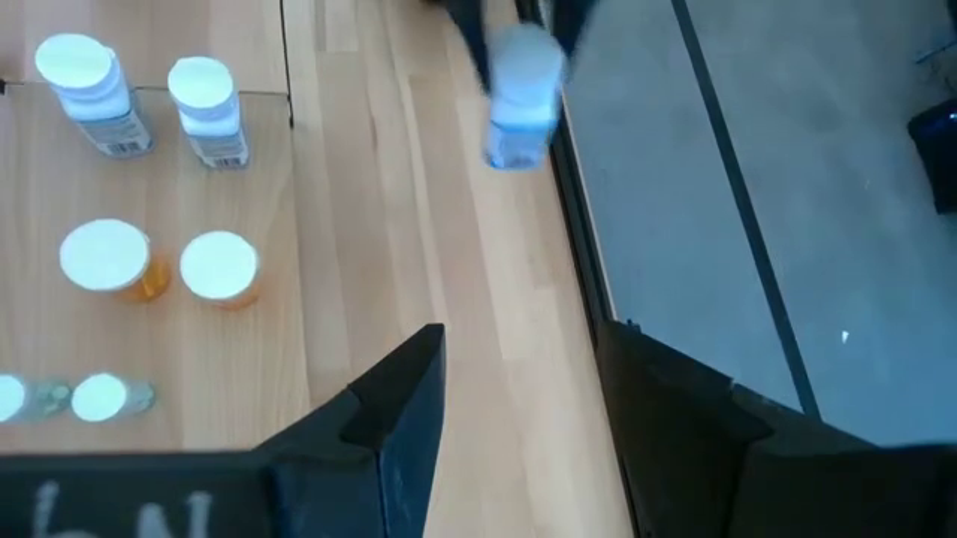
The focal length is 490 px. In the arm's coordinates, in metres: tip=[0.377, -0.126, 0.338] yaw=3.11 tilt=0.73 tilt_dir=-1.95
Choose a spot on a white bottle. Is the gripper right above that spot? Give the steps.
White bottle: at (78, 65)
Spot straight below the gripper: (373, 407)
Gap right in the image ≈ -0.208 m
Gap up in the image ≈ 0.195 m
Image right, in the arm's axes = (cos(yaw), sin(yaw)) = (cos(3.11), sin(3.11)) = (-1.000, 0.032)
Image up, in the arm's axes = (-sin(yaw), cos(yaw)) = (-0.032, -1.000)
Move = gap right × image right + gap up × image up = -0.208 × (-1.000, 0.032) + 0.195 × (-0.032, -1.000) = (0.202, -0.202) m
Target = tip + move = (0.377, -0.126) + (0.202, -0.202) = (0.579, -0.328) m
Length of the move = √(0.202² + (-0.202)²) = 0.286 m
Lined up (within 0.02 m)? 0.286 ≥ 0.02, so no
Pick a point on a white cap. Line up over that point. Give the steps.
White cap: at (105, 248)
Spot straight below the gripper: (373, 407)
Gap right in the image ≈ -0.180 m
Gap up in the image ≈ 0.085 m
Image right, in the arm's axes = (cos(yaw), sin(yaw)) = (cos(3.11), sin(3.11)) = (-1.000, 0.032)
Image up, in the arm's axes = (-sin(yaw), cos(yaw)) = (-0.032, -1.000)
Move = gap right × image right + gap up × image up = -0.180 × (-1.000, 0.032) + 0.085 × (-0.032, -1.000) = (0.177, -0.091) m
Target = tip + move = (0.377, -0.126) + (0.177, -0.091) = (0.554, -0.217) m
Length of the move = √(0.177² + (-0.091)²) = 0.199 m
Lined up to begin with (within 0.02 m)? 0.199 ≥ 0.02, so no
